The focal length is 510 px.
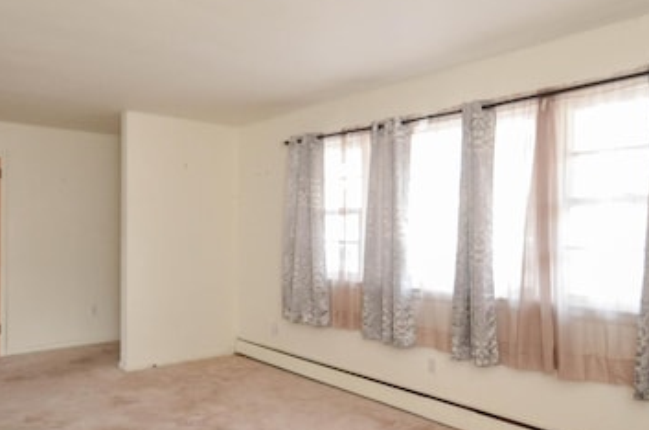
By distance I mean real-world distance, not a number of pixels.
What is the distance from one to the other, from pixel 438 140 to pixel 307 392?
2.36m

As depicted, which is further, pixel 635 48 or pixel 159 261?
pixel 159 261

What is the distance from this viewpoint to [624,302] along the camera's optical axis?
3.07 m

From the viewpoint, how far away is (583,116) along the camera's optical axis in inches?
127

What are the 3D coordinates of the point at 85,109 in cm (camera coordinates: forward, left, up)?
(470, 238, 105)

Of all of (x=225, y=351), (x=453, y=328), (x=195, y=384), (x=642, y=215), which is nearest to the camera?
(x=642, y=215)

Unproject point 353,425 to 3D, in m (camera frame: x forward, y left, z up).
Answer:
(3.68, -0.18, -1.50)

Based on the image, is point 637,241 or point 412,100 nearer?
point 637,241

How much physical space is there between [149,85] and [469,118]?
2470mm

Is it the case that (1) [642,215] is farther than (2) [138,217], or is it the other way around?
(2) [138,217]

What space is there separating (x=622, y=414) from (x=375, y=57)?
2568 millimetres

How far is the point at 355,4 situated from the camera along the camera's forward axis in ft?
8.83

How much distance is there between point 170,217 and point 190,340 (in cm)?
135

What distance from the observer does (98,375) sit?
4.53 metres

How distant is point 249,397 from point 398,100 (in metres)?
2.73

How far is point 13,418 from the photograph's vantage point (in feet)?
11.1

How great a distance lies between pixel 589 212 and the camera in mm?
3191

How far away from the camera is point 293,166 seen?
499 centimetres

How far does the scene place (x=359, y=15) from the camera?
2.84 m

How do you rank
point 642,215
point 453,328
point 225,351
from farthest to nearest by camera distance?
point 225,351
point 453,328
point 642,215

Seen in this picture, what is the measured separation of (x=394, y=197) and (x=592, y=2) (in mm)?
1754

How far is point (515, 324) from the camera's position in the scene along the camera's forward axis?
11.3ft

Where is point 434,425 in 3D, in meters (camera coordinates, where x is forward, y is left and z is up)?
(3.78, -0.75, -1.50)
